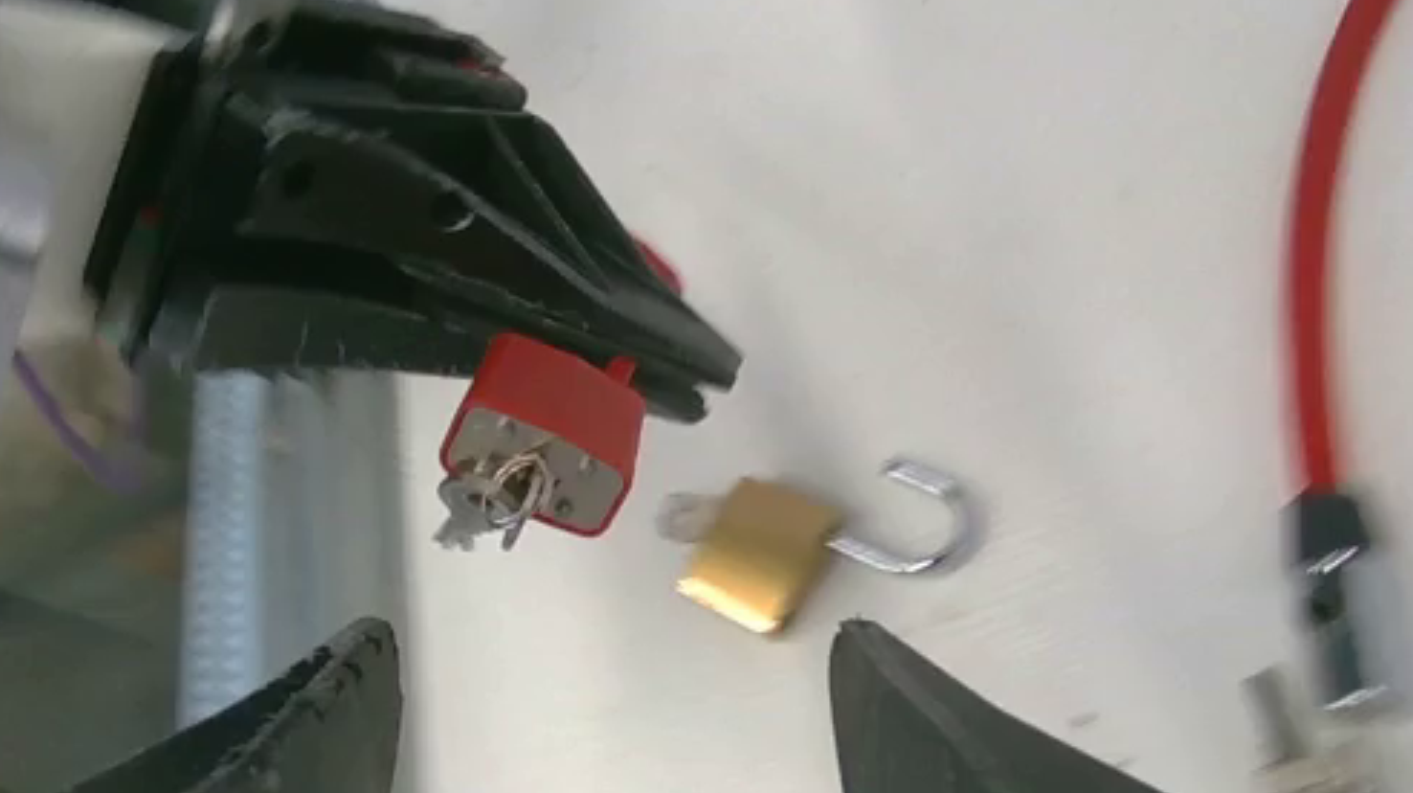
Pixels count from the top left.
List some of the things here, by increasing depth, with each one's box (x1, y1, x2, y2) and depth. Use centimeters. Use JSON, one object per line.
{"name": "small metal key", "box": [434, 448, 554, 552], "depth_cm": 19.5}
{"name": "brass padlock", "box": [661, 460, 979, 635], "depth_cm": 37.8}

